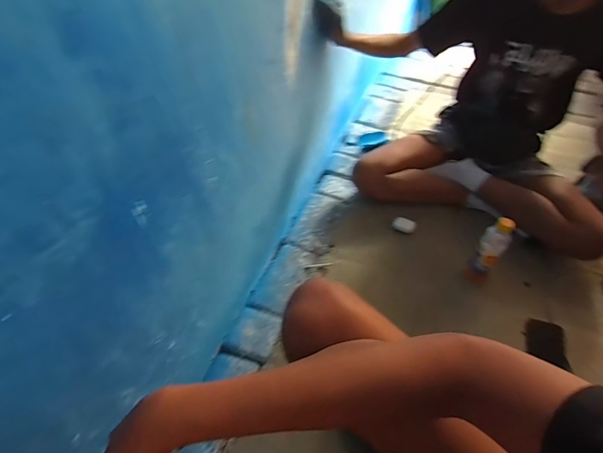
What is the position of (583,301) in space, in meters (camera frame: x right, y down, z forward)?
(0.707, 0.188, 0.847)

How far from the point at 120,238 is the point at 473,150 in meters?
1.08

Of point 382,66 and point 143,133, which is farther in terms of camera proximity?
point 382,66

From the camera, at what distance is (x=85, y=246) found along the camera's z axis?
460mm

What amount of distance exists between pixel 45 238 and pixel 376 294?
2.433ft

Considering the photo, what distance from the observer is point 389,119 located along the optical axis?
147.7cm

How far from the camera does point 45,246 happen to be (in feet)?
1.34

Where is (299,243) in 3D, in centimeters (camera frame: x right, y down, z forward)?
(-0.1, 4.9, 104.2)

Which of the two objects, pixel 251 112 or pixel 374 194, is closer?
pixel 251 112

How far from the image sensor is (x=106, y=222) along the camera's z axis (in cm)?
48.1

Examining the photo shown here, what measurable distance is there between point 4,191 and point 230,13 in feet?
1.34

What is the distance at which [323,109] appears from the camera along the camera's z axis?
3.584 feet

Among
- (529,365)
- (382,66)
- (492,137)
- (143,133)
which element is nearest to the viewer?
(529,365)

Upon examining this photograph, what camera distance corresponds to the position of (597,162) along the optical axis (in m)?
1.12

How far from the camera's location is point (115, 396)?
1.867ft

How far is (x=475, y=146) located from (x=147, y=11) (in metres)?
1.04

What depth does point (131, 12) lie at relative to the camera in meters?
0.43

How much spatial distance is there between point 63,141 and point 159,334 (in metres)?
0.36

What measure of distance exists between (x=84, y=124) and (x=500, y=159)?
113.8cm

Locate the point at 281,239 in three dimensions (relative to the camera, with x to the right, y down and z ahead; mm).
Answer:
(-55, 37, 1068)

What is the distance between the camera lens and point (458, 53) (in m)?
1.40

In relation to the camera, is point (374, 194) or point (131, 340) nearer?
point (131, 340)

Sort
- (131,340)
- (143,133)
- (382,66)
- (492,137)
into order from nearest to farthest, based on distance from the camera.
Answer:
1. (143,133)
2. (131,340)
3. (492,137)
4. (382,66)
